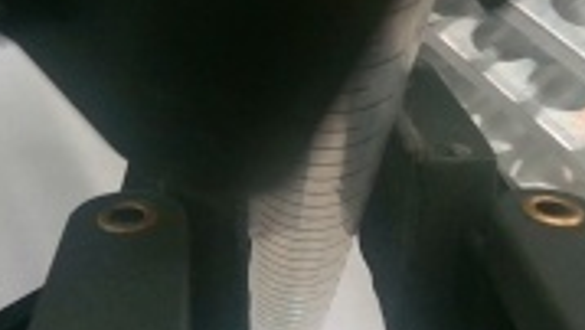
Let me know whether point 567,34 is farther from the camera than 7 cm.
yes

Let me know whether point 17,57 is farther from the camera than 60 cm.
no

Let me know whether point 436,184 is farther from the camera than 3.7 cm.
yes

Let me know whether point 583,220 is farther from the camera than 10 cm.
no

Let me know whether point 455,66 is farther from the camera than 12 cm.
yes

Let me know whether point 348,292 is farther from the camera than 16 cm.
yes

